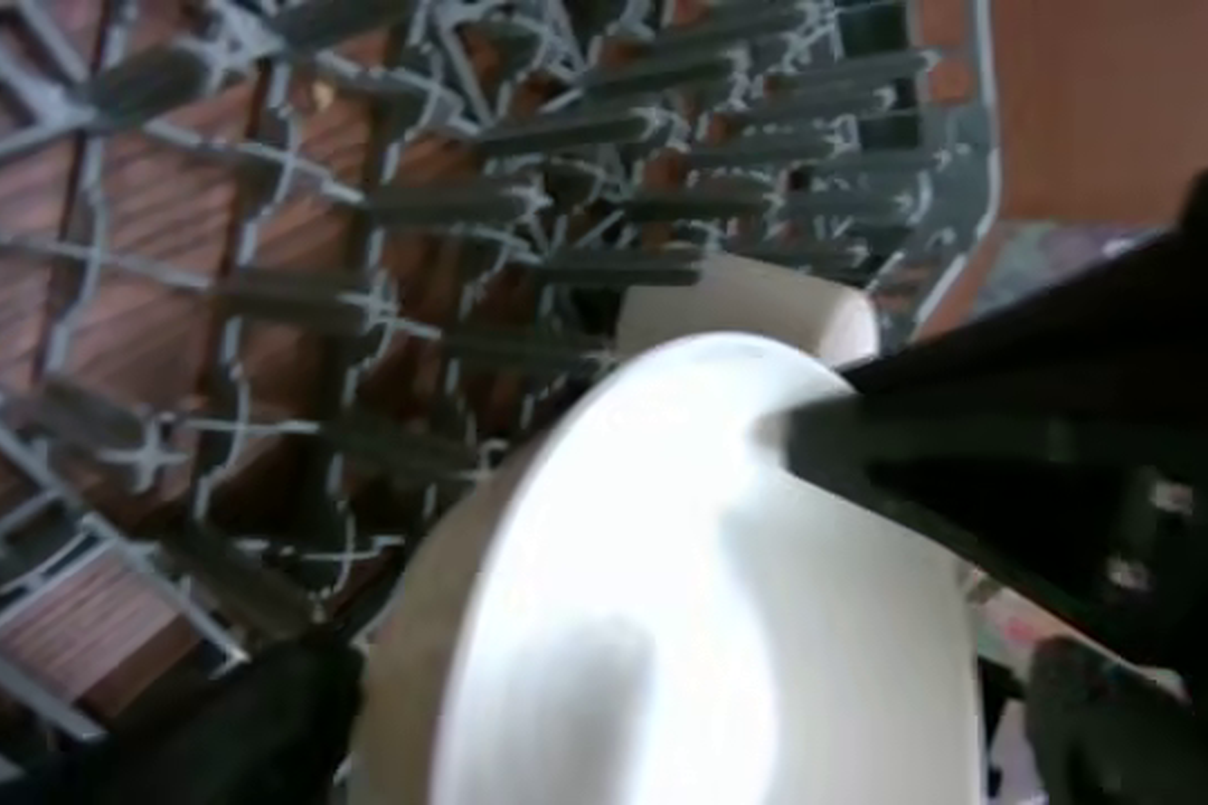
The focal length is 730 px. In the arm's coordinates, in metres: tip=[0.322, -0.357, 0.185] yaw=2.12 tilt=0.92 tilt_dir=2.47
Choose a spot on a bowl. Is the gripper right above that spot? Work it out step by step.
Bowl: at (714, 584)
Where the gripper would land: (220, 452)
Gap right in the picture: about 0.045 m
Gap up in the picture: about -0.013 m
Picture right, in the arm's axes = (cos(yaw), sin(yaw)) = (cos(2.12), sin(2.12)) = (-0.522, 0.853)
Picture up, in the arm's axes = (-sin(yaw), cos(yaw)) = (-0.853, -0.522)
Move = gap right * picture right + gap up * picture up = 0.045 * (-0.522, 0.853) + (-0.013) * (-0.853, -0.522) = (-0.012, 0.045) m
Goal = tip + move = (0.322, -0.357) + (-0.012, 0.045) = (0.310, -0.312) m
Distance to move = sqrt((-0.012)^2 + 0.045^2) = 0.047 m
Lined up (within 0.02 m)? 0.047 >= 0.02, so no
